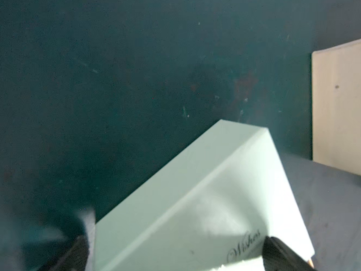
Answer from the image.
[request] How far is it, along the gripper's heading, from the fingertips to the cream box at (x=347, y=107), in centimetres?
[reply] 5.3 centimetres in the pointing direction.
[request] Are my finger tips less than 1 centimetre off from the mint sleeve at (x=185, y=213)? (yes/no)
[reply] No.
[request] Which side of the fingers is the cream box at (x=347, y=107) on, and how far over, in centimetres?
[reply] For the cream box at (x=347, y=107): 11.1 centimetres right.
